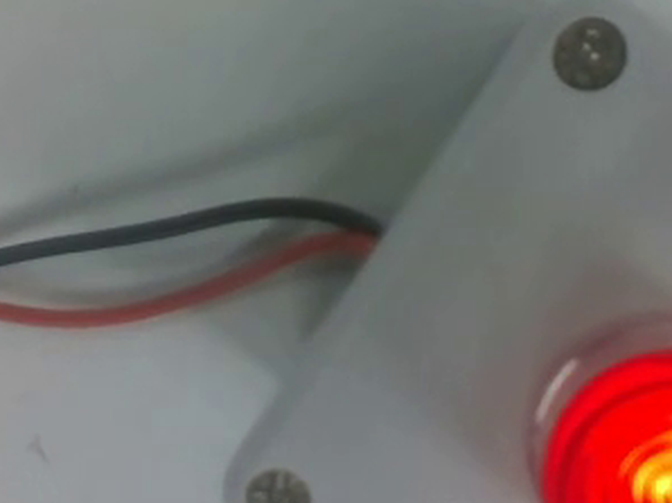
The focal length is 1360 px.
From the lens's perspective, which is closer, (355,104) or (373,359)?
(373,359)

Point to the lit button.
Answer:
(657, 477)

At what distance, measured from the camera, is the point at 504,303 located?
15.6cm

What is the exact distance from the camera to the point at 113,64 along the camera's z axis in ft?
0.702

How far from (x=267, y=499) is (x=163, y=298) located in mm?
61

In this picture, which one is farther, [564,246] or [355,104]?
[355,104]

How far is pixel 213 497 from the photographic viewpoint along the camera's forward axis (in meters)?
0.222

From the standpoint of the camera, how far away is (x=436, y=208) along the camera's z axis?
6.13 inches

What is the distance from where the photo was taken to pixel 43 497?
225 mm

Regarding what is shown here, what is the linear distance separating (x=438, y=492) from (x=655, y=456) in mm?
27

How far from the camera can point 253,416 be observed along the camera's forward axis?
0.718 ft

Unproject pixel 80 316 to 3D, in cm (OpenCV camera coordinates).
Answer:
(-4.1, 1.1, 21.9)

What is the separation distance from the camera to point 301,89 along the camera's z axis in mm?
211

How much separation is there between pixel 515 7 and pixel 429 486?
81mm

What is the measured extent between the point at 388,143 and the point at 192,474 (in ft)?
0.206

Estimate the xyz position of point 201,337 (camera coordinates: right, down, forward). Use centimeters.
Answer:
(-2.2, 1.4, 21.8)

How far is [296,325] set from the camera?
0.216 m
